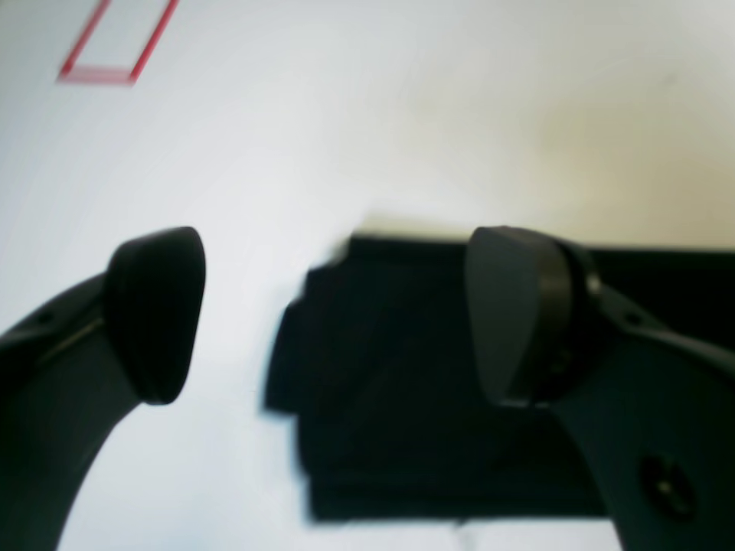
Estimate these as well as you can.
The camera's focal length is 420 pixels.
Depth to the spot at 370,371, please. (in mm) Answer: 212
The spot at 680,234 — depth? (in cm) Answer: 21.9
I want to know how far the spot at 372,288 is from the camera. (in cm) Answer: 23.0
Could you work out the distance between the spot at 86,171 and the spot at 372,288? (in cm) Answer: 24.9
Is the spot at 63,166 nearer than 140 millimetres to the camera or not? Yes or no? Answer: no
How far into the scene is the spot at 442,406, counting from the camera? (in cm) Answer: 20.0
